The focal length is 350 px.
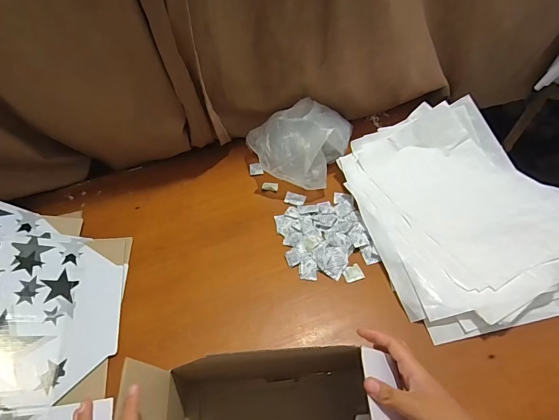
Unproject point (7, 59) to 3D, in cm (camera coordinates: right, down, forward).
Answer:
(-39.3, -21.7, 49.2)

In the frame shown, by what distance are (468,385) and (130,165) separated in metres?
0.735

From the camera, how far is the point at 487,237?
625mm

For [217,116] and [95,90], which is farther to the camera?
[217,116]

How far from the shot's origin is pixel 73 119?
619mm

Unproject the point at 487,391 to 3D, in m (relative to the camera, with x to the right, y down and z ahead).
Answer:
(0.295, 0.258, 0.521)

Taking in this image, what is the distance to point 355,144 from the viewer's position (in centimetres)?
75.7

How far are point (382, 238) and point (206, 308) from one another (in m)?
0.334

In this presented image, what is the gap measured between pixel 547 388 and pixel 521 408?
5.2 cm

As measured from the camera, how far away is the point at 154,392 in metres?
0.397

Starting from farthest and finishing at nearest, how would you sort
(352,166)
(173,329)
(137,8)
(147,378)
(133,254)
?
1. (352,166)
2. (133,254)
3. (173,329)
4. (137,8)
5. (147,378)

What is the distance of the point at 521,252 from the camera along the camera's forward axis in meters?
0.598

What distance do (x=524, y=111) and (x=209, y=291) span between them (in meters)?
1.015

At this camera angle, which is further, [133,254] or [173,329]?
[133,254]

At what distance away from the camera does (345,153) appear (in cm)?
75.0

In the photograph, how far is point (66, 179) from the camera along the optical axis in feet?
2.520

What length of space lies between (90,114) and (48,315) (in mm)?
350

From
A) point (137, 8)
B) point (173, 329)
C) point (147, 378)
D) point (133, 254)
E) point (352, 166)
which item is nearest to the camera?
point (147, 378)

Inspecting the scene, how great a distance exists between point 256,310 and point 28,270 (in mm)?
393

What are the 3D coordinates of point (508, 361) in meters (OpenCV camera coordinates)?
(0.337, 0.224, 0.543)

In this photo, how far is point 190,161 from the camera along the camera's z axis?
79.8cm

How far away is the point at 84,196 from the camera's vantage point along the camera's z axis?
75.4 centimetres

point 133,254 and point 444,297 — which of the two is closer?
point 444,297
